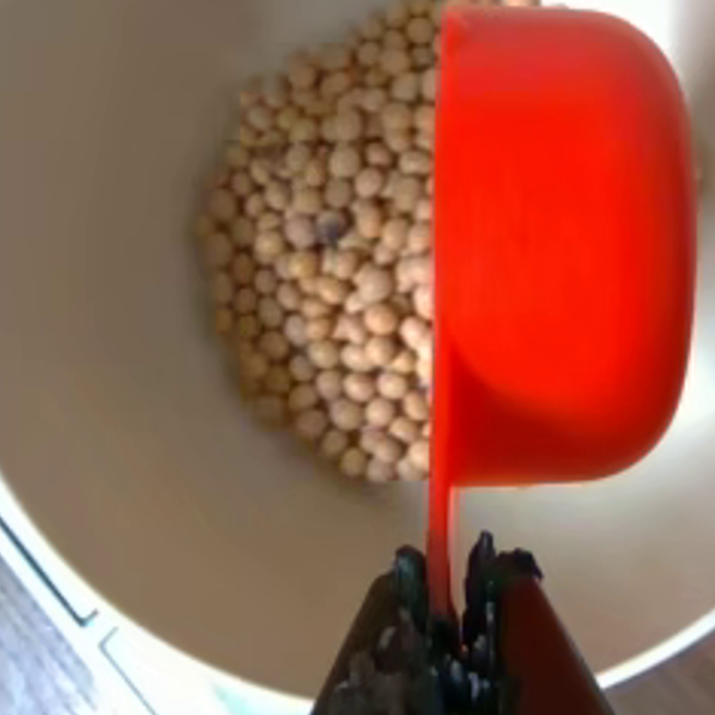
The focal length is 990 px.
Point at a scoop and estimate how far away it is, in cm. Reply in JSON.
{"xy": [567, 211], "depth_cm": 9.6}
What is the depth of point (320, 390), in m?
0.216
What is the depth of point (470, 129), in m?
0.099
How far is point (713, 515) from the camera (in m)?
0.165
